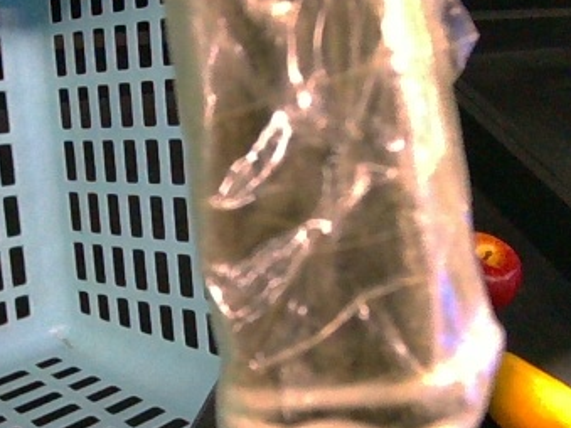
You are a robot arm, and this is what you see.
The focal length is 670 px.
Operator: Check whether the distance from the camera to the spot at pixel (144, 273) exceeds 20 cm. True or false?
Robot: true
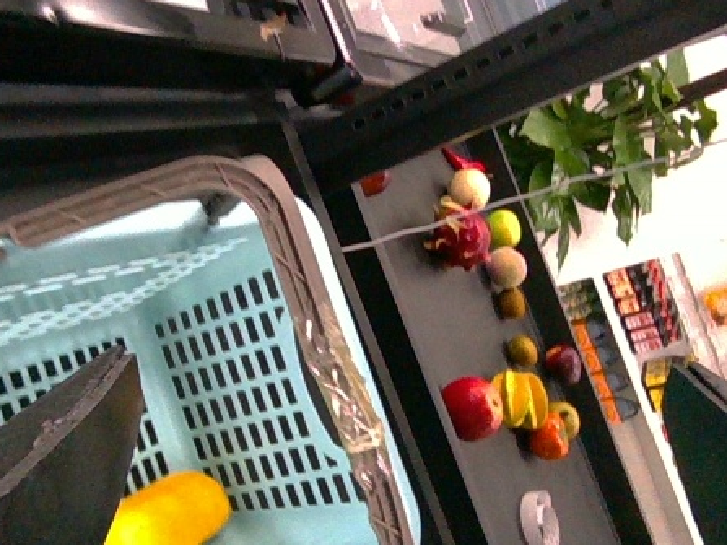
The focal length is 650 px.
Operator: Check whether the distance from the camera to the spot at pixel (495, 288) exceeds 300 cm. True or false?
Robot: false
